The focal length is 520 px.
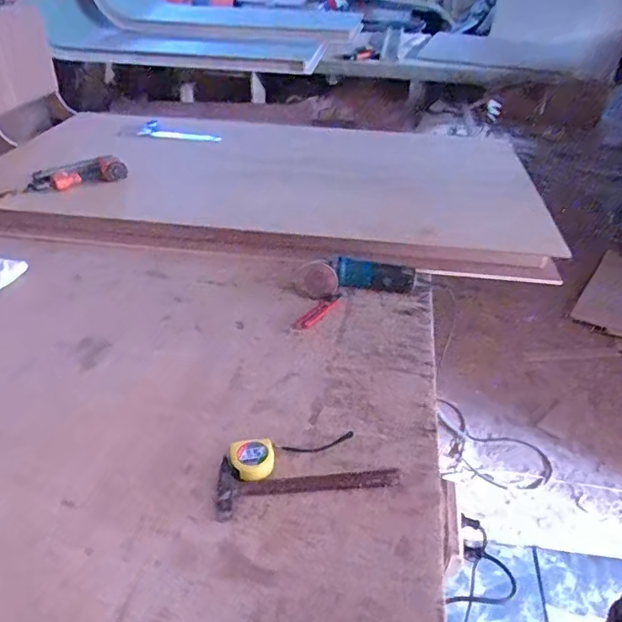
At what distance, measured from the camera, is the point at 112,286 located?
1.16 m

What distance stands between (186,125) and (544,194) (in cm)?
112.9

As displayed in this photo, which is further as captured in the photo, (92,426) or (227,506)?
(92,426)

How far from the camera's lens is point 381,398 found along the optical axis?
0.93m

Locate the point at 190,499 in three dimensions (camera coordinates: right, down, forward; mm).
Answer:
(-176, 274, 763)

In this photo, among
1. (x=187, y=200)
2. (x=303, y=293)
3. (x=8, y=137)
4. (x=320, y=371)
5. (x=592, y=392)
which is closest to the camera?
(x=320, y=371)

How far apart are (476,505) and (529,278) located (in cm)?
79.4

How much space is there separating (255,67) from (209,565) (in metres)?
2.27

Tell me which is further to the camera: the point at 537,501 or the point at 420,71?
the point at 420,71

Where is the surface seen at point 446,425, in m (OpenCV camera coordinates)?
(0.479, 0.405, 1.859)

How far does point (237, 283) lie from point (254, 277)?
4.2 cm

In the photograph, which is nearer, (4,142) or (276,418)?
(276,418)

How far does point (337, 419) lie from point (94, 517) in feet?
1.29

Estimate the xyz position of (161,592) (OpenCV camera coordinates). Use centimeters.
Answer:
(-18.8, 35.5, 66.0)

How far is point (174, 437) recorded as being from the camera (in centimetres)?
86.6

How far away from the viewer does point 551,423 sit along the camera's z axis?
7.932 ft

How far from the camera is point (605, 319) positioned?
2049mm

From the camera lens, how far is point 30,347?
103.1 centimetres

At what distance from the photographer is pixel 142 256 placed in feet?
4.07

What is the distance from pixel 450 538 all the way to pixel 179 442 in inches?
17.53

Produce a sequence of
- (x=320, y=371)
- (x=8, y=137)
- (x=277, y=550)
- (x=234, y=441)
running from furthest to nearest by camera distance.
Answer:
(x=8, y=137) → (x=320, y=371) → (x=234, y=441) → (x=277, y=550)

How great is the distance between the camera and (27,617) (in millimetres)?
629

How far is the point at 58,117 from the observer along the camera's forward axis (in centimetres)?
163.4
